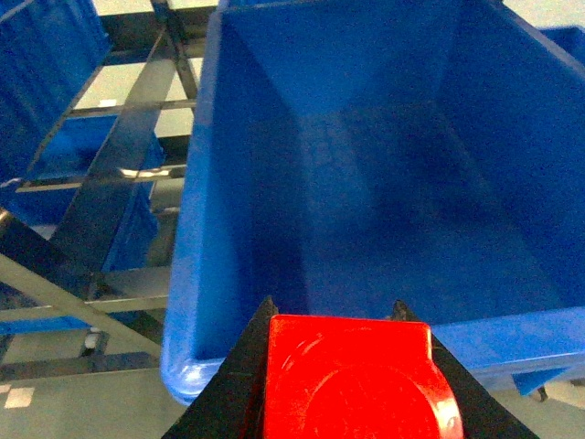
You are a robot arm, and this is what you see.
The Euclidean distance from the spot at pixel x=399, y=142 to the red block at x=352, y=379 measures 0.525 meters.
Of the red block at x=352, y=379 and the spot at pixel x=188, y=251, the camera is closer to the red block at x=352, y=379.
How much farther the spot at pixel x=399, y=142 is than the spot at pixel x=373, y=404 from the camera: 0.485 meters.
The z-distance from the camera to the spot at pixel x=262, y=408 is 0.067 meters.
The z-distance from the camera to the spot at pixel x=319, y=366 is 0.066 meters.
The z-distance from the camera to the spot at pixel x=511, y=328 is 0.179 meters.
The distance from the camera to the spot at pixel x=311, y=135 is 0.571 meters.
